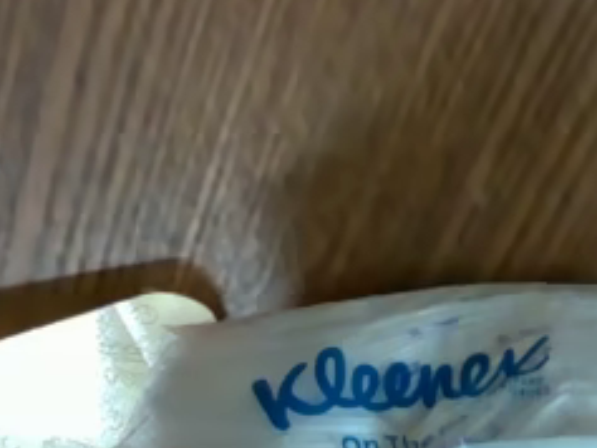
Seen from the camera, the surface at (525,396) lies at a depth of 6.7 centimetres.
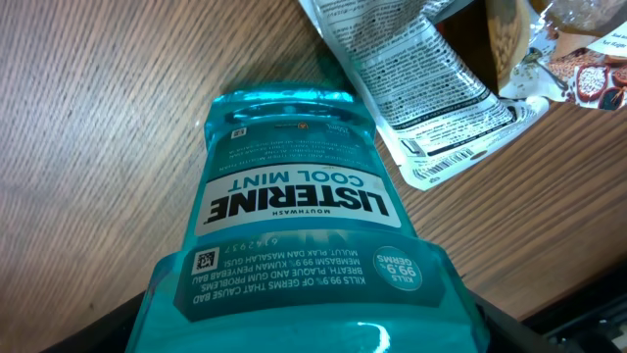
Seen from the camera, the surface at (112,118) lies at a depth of 15.9 centimetres.
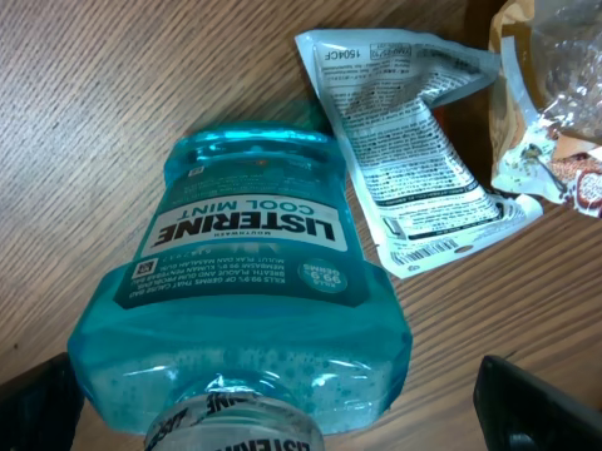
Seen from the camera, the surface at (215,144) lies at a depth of 15.5 centimetres.
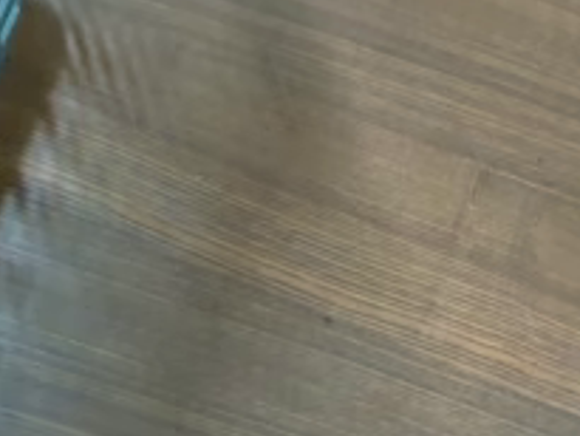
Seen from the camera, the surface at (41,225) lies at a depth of 43.4 centimetres.
